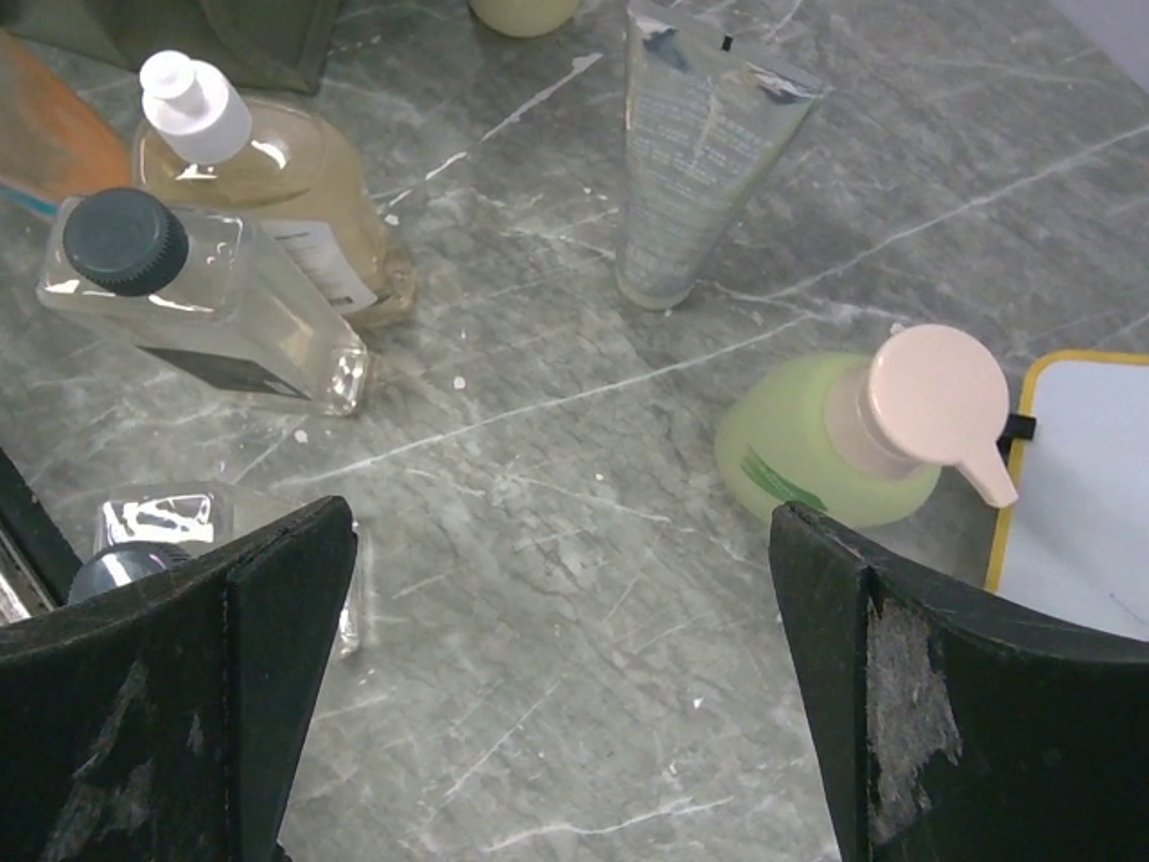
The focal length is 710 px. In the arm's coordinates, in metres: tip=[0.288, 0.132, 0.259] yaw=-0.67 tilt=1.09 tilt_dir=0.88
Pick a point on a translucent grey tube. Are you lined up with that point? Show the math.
Translucent grey tube: at (715, 108)
Going straight down, the gripper lands at: (569, 549)
Error right in the image ≈ 0.054 m
Error up in the image ≈ 0.157 m
Image right, in the arm's axes = (cos(yaw), sin(yaw)) = (cos(-0.67), sin(-0.67)) = (0.784, -0.621)
Image up, in the arm's axes = (-sin(yaw), cos(yaw)) = (0.621, 0.784)
Move = error right * image right + error up * image up = 0.054 * (0.784, -0.621) + 0.157 * (0.621, 0.784) = (0.140, 0.090) m
Goal = tip + move = (0.288, 0.132) + (0.140, 0.090) = (0.428, 0.222) m
Distance to move = sqrt(0.140^2 + 0.090^2) = 0.166 m
Lined up (within 0.02 m)? 0.166 >= 0.02, so no
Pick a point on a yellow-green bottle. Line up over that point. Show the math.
Yellow-green bottle: at (851, 435)
Going straight down, the gripper lands at: (569, 549)
Error right in the image ≈ 0.103 m
Error up in the image ≈ 0.036 m
Image right, in the arm's axes = (cos(yaw), sin(yaw)) = (cos(-0.67), sin(-0.67)) = (0.784, -0.621)
Image up, in the arm's axes = (-sin(yaw), cos(yaw)) = (0.621, 0.784)
Move = error right * image right + error up * image up = 0.103 * (0.784, -0.621) + 0.036 * (0.621, 0.784) = (0.103, -0.036) m
Goal = tip + move = (0.288, 0.132) + (0.103, -0.036) = (0.391, 0.096) m
Distance to move = sqrt(0.103^2 + (-0.036)^2) = 0.109 m
Lined up before the move (within 0.02 m)? 0.109 >= 0.02, so no
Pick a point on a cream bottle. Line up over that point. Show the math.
Cream bottle: at (264, 160)
Going straight down, the gripper lands at: (569, 549)
Error right in the image ≈ -0.119 m
Error up in the image ≈ 0.142 m
Image right, in the arm's axes = (cos(yaw), sin(yaw)) = (cos(-0.67), sin(-0.67)) = (0.784, -0.621)
Image up, in the arm's axes = (-sin(yaw), cos(yaw)) = (0.621, 0.784)
Move = error right * image right + error up * image up = -0.119 * (0.784, -0.621) + 0.142 * (0.621, 0.784) = (-0.005, 0.185) m
Goal = tip + move = (0.288, 0.132) + (-0.005, 0.185) = (0.283, 0.317) m
Distance to move = sqrt((-0.005)^2 + 0.185^2) = 0.185 m
Lined up before the move (within 0.02 m)? 0.185 >= 0.02, so no
